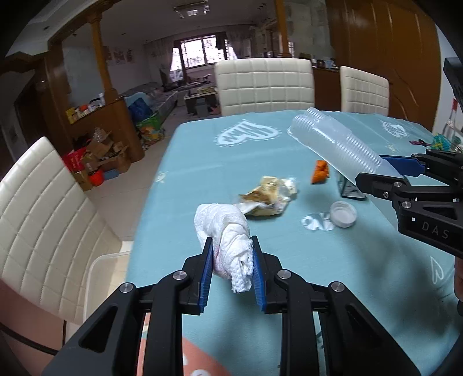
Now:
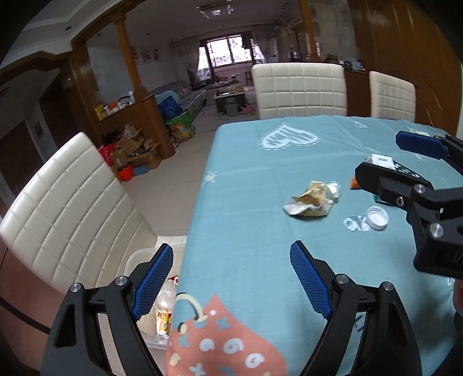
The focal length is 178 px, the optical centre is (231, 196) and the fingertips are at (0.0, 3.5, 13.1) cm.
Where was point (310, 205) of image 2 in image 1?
[259, 203]
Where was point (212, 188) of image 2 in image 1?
[161, 189]
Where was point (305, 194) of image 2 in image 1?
[253, 191]
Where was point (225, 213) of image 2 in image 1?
[171, 216]
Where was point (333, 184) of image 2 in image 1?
[289, 178]
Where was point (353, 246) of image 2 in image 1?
[312, 248]
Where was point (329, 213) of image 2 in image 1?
[285, 211]
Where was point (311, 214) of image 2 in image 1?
[263, 213]
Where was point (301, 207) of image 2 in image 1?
[250, 206]
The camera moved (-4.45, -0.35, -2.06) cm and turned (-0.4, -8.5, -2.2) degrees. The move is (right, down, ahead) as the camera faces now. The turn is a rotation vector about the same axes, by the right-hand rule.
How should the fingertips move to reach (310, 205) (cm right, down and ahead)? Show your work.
Same point in image 1: (259, 203)
Lens distortion: too large to triangulate
Depth ~ 23.4 cm
Right of the camera ~ 11.1 cm
Down from the camera ~ 1.3 cm
Offset = (right, down, depth) - fingertips = (11.1, 1.3, 23.4) - (0.0, 3.5, 13.1) = (11.1, -2.2, 10.3) cm
Would the fingertips close on that exact spot? no
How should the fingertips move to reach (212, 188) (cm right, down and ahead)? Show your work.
Same point in image 1: (161, 189)
Lens distortion: too large to triangulate
Depth ~ 34.5 cm
Right of the camera = (x - centre x) * depth / focal length = (212 - 231) * 34.5 / 178 = -3.7 cm
Down from the camera = (y - centre y) * depth / focal length = (188 - 196) * 34.5 / 178 = -1.6 cm
Offset = (right, down, depth) - fingertips = (-3.7, -1.6, 34.5) - (0.0, 3.5, 13.1) = (-3.7, -5.1, 21.4) cm
Would the fingertips close on that exact spot? no
